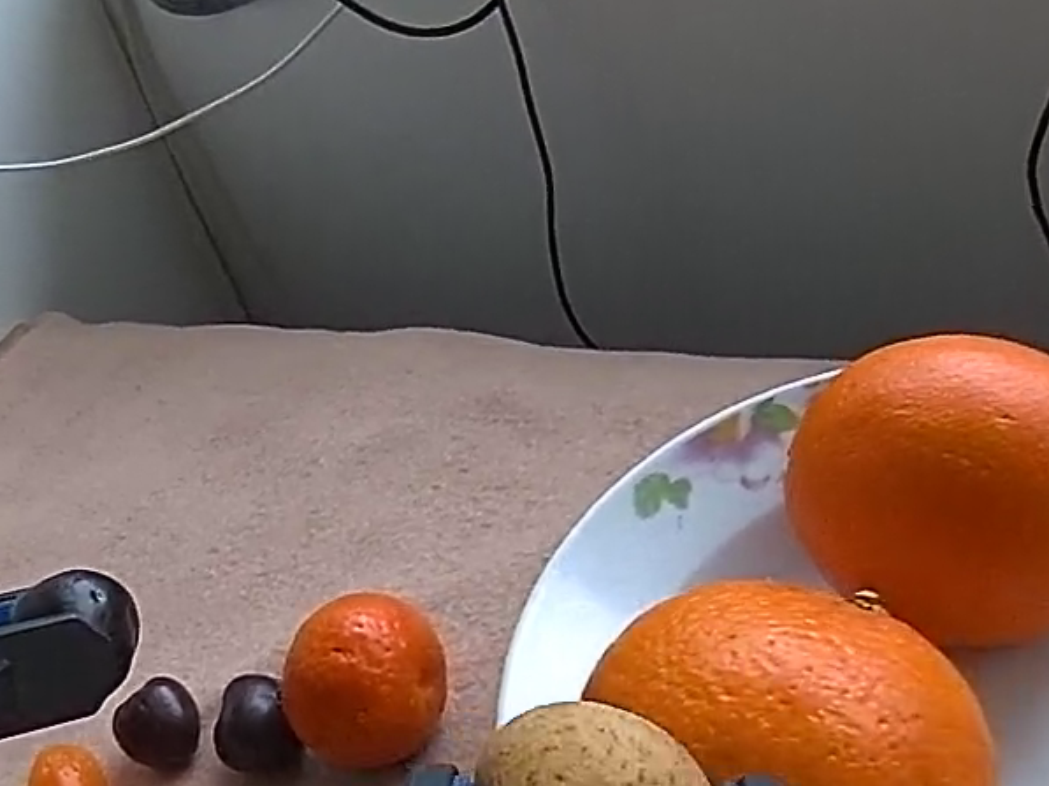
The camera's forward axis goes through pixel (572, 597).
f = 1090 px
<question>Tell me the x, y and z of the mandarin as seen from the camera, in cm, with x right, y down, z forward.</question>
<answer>[-4.8, 3.4, 23.7]</answer>
